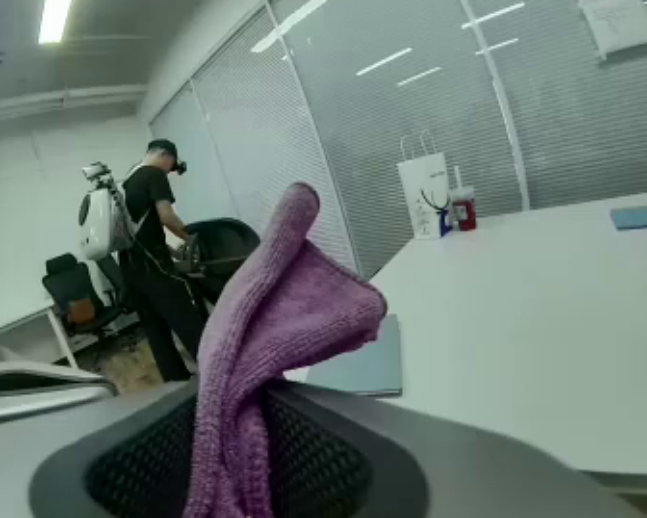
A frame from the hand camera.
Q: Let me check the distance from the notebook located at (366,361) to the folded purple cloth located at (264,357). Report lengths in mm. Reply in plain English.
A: Measured point to point, the notebook located at (366,361) and the folded purple cloth located at (264,357) are 428 mm apart.
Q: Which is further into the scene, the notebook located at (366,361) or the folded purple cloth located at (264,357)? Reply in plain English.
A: When the notebook located at (366,361) and the folded purple cloth located at (264,357) are compared by camera distance, the farther is the notebook.
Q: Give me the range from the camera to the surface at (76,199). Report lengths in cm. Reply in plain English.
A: Along the camera's viewing axis, the surface at (76,199) is 244.3 cm out.
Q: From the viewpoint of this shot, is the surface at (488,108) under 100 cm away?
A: No.
